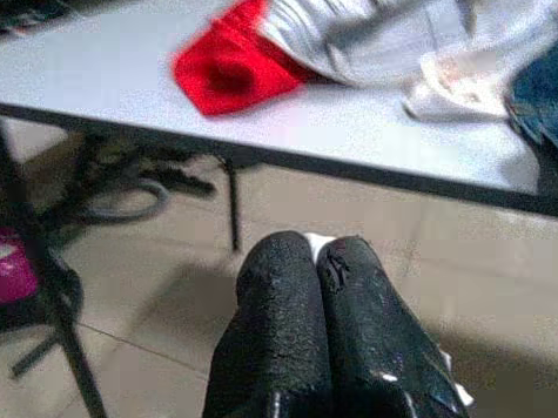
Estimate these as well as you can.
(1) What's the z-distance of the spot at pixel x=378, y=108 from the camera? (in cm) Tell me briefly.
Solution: Its depth is about 36.1 centimetres.
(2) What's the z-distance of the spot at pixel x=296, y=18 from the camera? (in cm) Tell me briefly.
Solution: Its depth is about 37.5 centimetres.
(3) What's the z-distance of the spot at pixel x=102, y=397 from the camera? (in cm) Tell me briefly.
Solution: Its depth is about 92.2 centimetres.
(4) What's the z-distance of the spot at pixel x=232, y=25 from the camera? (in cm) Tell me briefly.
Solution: Its depth is about 42.9 centimetres.
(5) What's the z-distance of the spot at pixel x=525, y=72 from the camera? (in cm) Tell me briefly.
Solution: Its depth is about 34.8 centimetres.
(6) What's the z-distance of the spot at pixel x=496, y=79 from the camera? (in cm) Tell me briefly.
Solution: Its depth is about 35.1 centimetres.
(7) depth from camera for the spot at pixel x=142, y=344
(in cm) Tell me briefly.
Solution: Looks like 101.7 centimetres.
